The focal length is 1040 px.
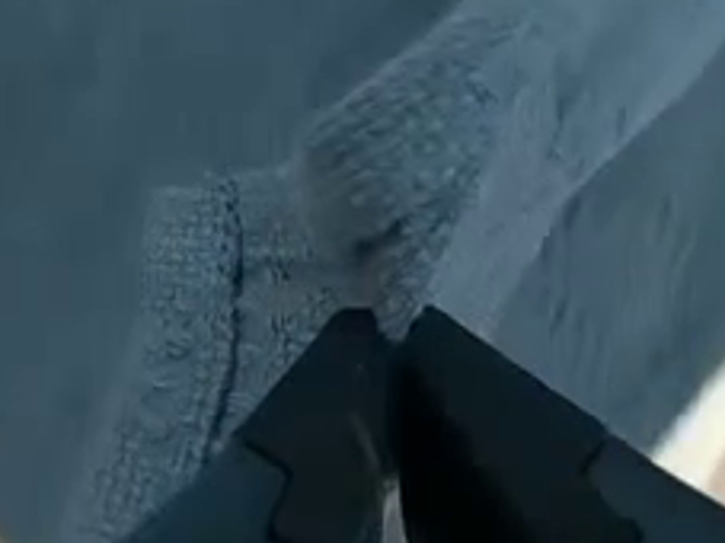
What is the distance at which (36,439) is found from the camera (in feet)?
0.717

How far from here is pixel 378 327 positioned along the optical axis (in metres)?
0.101

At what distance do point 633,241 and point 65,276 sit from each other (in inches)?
5.06

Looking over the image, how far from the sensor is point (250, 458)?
0.072 m

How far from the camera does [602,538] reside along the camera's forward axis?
63 millimetres

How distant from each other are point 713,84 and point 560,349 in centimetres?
7.2

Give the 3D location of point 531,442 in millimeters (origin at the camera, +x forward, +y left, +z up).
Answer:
(76, -12, -12)

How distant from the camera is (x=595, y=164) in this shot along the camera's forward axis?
236mm

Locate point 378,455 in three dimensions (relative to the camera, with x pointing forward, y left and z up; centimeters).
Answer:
(7.3, -0.1, -1.3)

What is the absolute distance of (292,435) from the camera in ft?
0.247

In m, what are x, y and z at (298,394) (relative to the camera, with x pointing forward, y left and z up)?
(0.083, 0.005, -0.010)

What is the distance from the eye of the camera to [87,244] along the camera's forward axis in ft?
0.715

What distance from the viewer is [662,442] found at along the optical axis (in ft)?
0.839

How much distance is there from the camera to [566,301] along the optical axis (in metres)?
0.240
